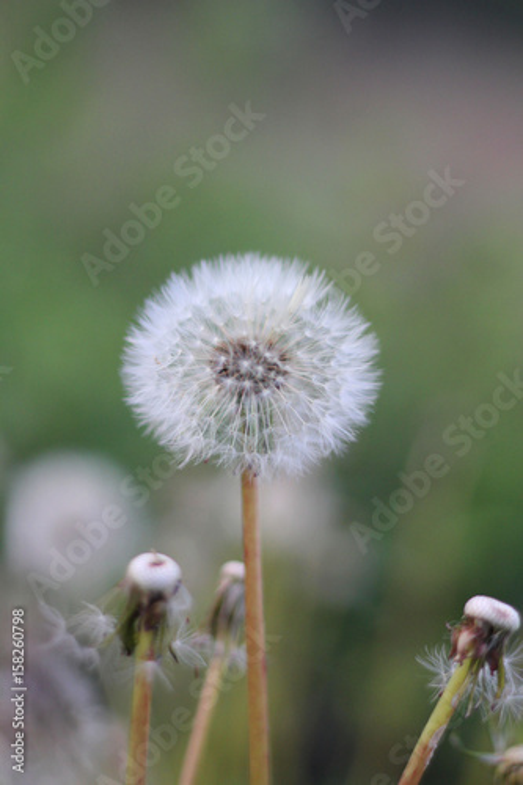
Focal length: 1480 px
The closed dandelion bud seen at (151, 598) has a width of eleven millimetres.
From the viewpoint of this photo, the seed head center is two hundred eighty-two millimetres away.
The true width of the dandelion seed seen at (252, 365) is forty-one millimetres.
